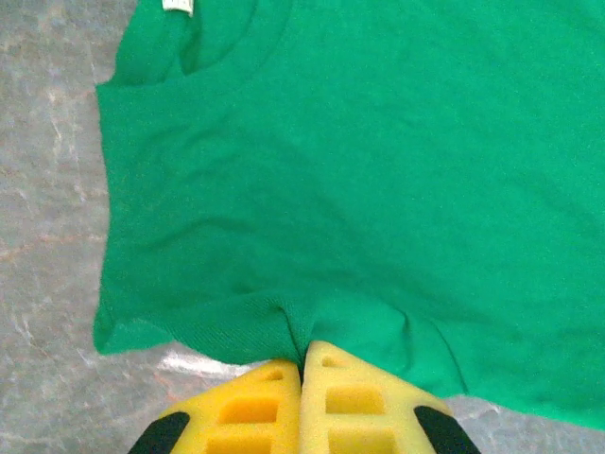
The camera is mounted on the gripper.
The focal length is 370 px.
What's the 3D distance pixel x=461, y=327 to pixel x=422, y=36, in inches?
The distance is about 7.6in.

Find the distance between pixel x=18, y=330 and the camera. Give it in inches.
Around 8.6in.

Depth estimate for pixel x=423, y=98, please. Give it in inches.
Looks like 9.5in.

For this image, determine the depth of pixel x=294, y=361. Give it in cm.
The depth is 8.4cm.

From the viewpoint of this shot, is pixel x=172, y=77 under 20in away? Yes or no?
yes

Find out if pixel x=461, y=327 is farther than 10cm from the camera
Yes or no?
yes

